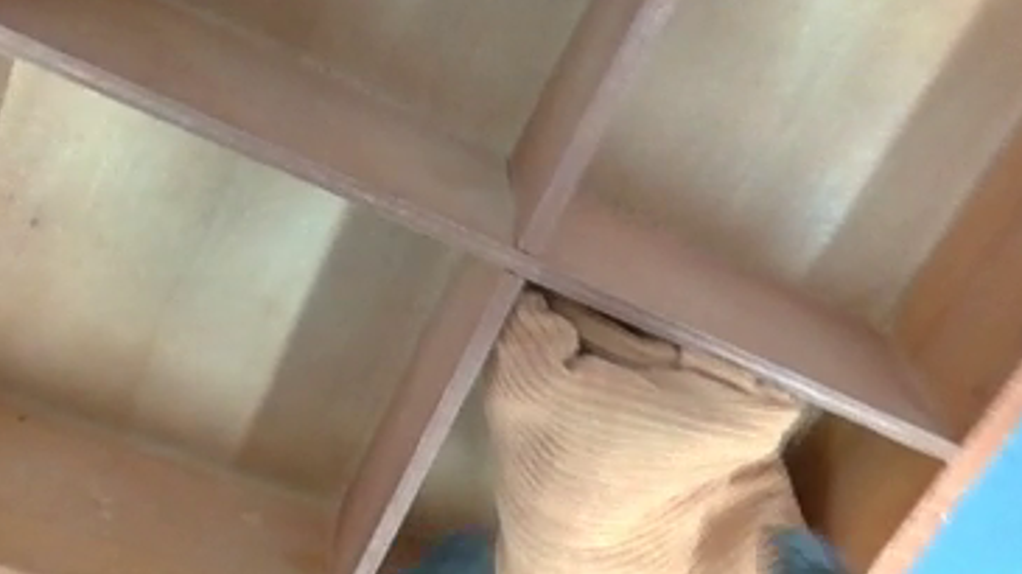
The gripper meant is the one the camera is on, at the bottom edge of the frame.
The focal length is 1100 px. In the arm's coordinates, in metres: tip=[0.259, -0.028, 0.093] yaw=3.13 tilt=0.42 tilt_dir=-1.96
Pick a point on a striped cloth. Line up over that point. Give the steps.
Striped cloth: at (639, 469)
Spot straight below the gripper: (591, 445)
Offset right in the image ≈ 0.008 m
Offset up in the image ≈ -0.005 m
Image right, in the arm's axes = (cos(yaw), sin(yaw)) = (cos(3.13), sin(3.13)) = (-1.000, 0.012)
Image up, in the arm's axes = (-sin(yaw), cos(yaw)) = (-0.012, -1.000)
Move = offset right * image right + offset up * image up = 0.008 * (-1.000, 0.012) + (-0.005) * (-0.012, -1.000) = (-0.008, 0.005) m
Target = tip + move = (0.259, -0.028) + (-0.008, 0.005) = (0.251, -0.023) m
Length of the move = sqrt((-0.008)^2 + 0.005^2) = 0.009 m
Lined up before the move (within 0.02 m)? 0.009 < 0.02, so yes
